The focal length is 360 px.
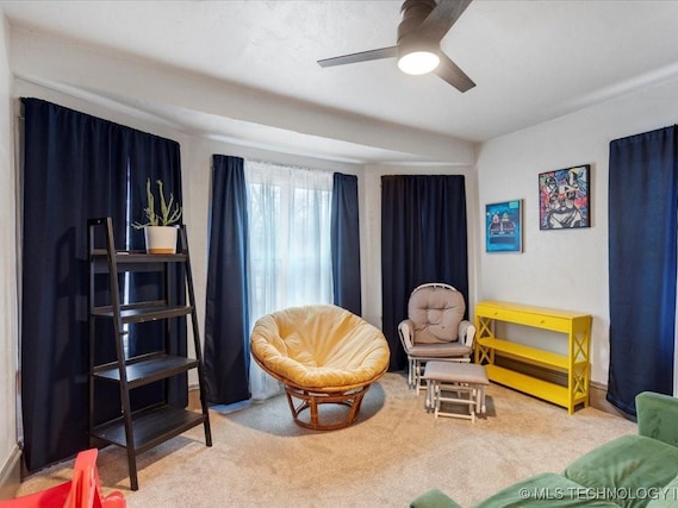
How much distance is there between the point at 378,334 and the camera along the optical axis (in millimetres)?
3243

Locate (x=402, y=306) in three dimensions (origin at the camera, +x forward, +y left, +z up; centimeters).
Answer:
(407, -72, -59)

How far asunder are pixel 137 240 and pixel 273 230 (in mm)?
1155

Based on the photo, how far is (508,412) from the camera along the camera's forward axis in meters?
2.93

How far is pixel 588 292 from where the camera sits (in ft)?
10.1

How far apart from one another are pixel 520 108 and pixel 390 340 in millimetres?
2621

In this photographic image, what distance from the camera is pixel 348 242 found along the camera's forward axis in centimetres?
396

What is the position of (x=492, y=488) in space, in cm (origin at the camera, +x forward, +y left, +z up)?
(200, -87, -132)

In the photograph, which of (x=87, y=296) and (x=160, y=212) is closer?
(x=87, y=296)

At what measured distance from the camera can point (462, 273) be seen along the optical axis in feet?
13.5

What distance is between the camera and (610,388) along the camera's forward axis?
2848 mm

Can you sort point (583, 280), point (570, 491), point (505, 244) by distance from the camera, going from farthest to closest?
1. point (505, 244)
2. point (583, 280)
3. point (570, 491)

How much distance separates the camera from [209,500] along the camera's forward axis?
6.49 ft

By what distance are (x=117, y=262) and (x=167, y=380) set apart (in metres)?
1.02

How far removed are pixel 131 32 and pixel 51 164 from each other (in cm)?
91

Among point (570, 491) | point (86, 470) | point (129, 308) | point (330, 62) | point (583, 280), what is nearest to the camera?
point (86, 470)

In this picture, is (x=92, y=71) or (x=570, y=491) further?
(x=92, y=71)

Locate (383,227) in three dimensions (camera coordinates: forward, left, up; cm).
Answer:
(411, -51, 30)

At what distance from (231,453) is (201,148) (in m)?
2.41

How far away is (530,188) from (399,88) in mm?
1785

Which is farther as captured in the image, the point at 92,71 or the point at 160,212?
the point at 160,212

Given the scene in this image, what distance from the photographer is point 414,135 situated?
366 centimetres

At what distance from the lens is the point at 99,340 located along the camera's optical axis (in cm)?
248
